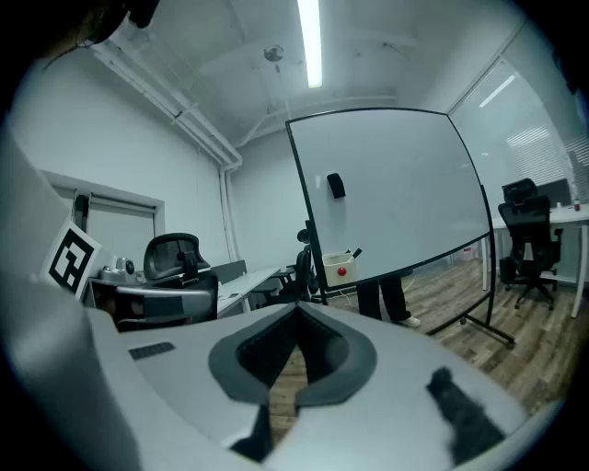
Now find how far point <282, 167> is from point <215, 194>. Use meters.
Somewhere around 1.32 m.
Now find how far point <286, 137> is from point <303, 156>. Use meters.
Somewhere around 2.50 m.
Now find how far point <196, 224> is from point <308, 109>. Use meters.
Somewhere around 2.88 m.
In this image, which is closer: point <196, 224> or point <215, 194>?
Point <196, 224> is in front.
Looking at this photo, what's the depth of point <286, 137>, in meters?
It's 2.52 m away.
Between point <282, 167> and point <303, 263>, which is further from where the shot was taken?
point <282, 167>
